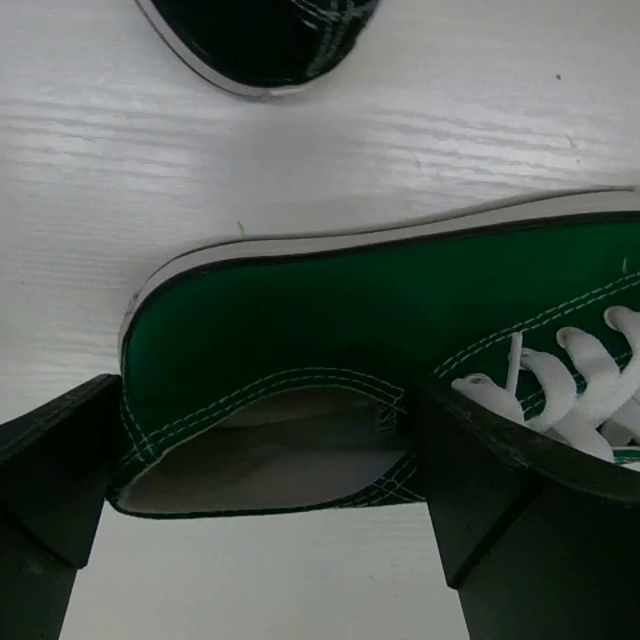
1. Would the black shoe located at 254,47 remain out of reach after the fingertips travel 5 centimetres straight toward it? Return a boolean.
true
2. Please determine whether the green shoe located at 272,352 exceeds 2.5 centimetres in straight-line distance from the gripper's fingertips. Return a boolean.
false
